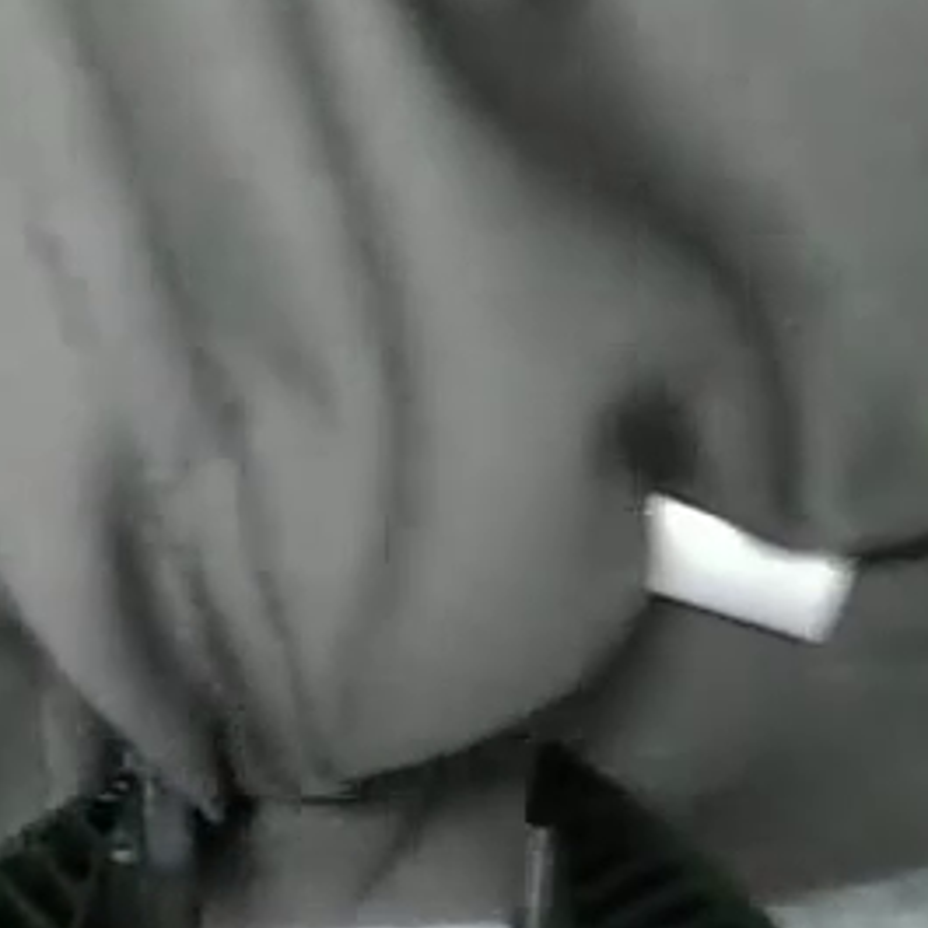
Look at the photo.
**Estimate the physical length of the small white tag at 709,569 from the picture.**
0.6 inches

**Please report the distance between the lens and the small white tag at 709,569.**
4.7 inches

